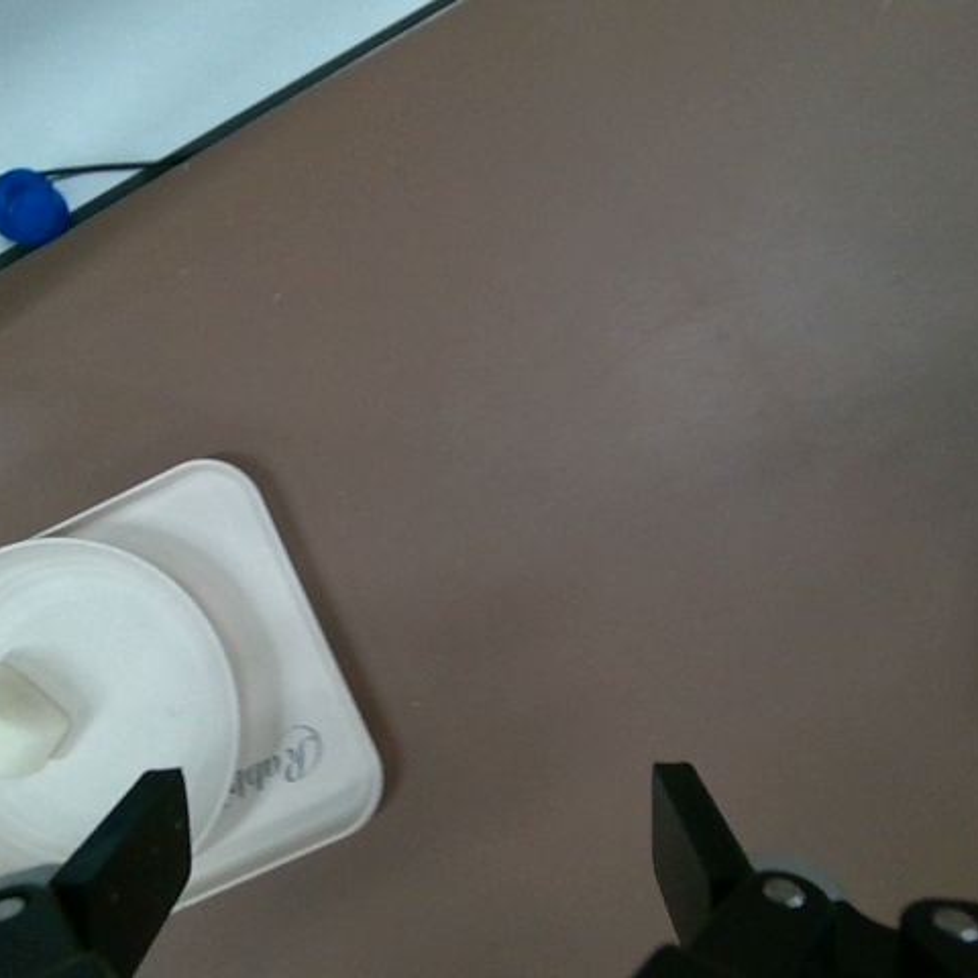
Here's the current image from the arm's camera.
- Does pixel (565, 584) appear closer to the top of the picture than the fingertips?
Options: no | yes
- yes
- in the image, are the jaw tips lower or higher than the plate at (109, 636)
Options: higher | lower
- lower
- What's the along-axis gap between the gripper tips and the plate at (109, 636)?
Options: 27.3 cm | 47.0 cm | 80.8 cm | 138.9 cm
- 27.3 cm
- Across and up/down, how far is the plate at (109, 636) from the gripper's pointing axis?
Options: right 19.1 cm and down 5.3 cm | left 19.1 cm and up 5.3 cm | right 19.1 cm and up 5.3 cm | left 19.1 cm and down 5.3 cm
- left 19.1 cm and down 5.3 cm
